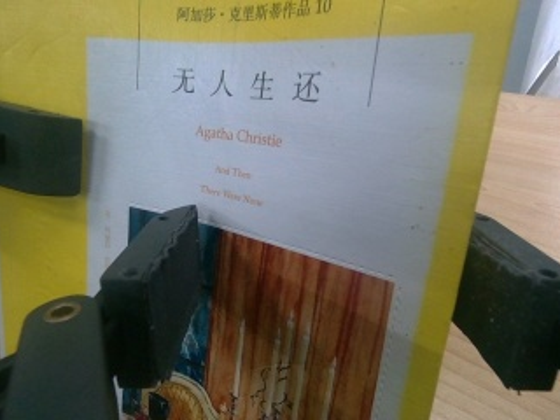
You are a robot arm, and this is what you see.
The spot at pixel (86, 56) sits 10.1 centimeters from the camera.
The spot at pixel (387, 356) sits 8.1 centimeters from the camera.
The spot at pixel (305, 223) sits 8.5 centimeters from the camera.
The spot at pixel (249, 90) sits 8.6 centimeters from the camera.
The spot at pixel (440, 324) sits 7.6 centimeters from the camera.
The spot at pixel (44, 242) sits 14.1 centimeters from the camera.
